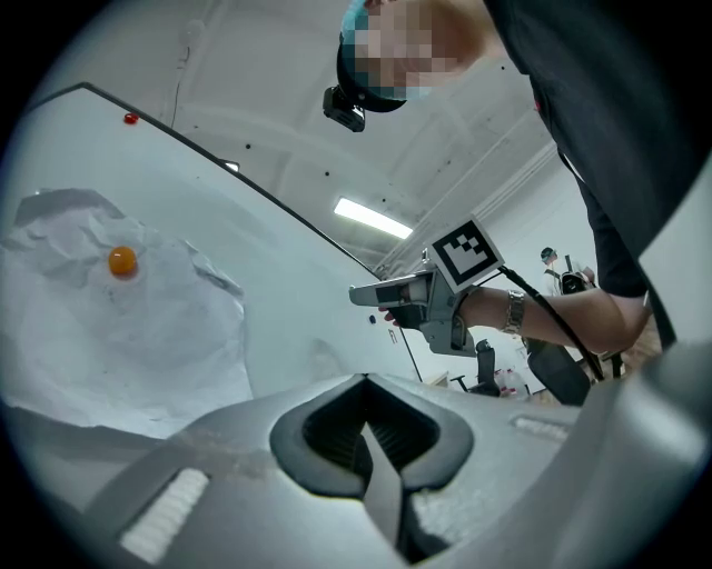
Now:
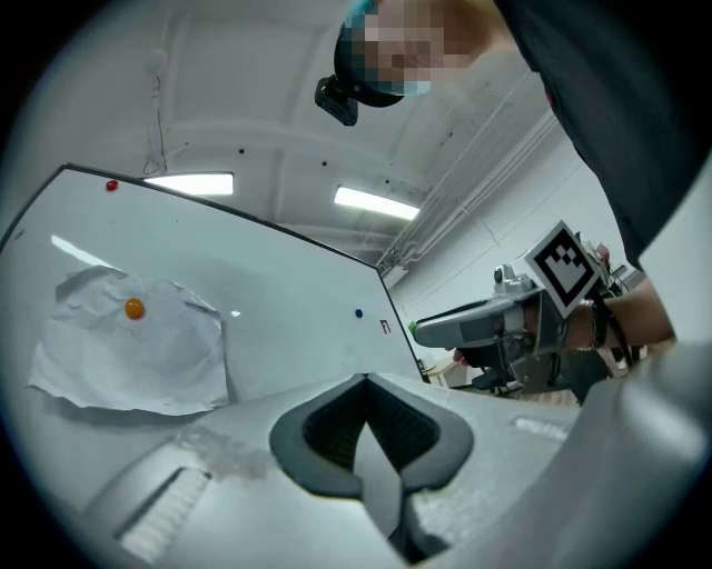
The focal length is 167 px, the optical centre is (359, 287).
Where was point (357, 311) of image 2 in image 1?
[371, 317]
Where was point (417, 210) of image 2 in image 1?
[411, 230]
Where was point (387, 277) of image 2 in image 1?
hidden
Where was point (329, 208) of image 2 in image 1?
[327, 217]
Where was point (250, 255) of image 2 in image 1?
[274, 236]
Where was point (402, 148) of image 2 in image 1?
[402, 170]
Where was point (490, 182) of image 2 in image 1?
[480, 211]
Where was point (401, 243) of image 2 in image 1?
[390, 261]
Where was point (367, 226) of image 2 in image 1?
[359, 241]
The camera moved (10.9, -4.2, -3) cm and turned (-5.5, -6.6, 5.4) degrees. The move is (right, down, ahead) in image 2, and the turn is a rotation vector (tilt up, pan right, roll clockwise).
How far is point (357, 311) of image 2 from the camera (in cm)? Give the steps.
In image 1: (371, 317)
Lens distortion: small
Without the rotation = (371, 317) rotated by (5.5, 6.6, -5.4) degrees = (392, 299)
Disparity in x = 392 - 357 = 35 px
Pixels from centre = 392 - 359 = 33 px
Depth = (focal length · move right - pixels from centre · move ahead) / disparity = (167 · 10.9 - 33 · (-3)) / 35 = (1820.3 - (-99)) / 35 = 1919.3 / 35 = 54.8 cm
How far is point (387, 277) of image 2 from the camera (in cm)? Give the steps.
In image 1: hidden, so can't triangulate
Depth ≈ 376.3 cm
